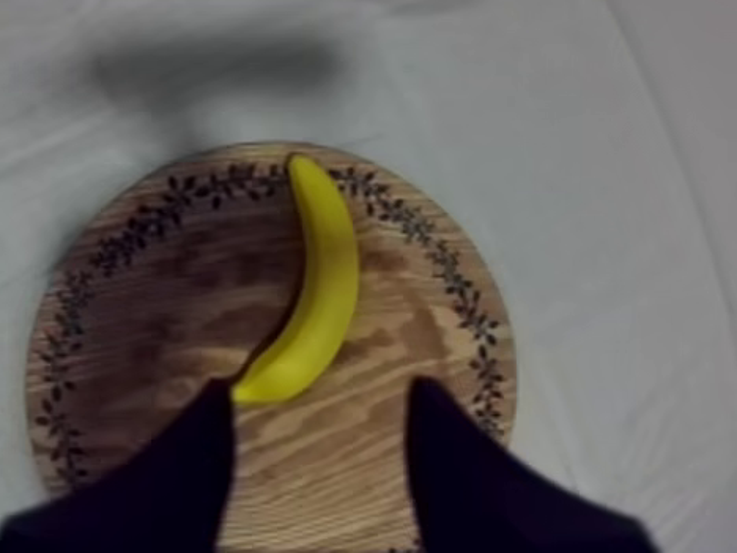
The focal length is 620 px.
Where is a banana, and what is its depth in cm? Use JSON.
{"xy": [326, 292], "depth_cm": 33.2}
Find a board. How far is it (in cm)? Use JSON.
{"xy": [162, 323], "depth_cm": 34.4}
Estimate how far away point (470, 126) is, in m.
0.394
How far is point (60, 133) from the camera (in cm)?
32.9
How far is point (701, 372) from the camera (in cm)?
44.9
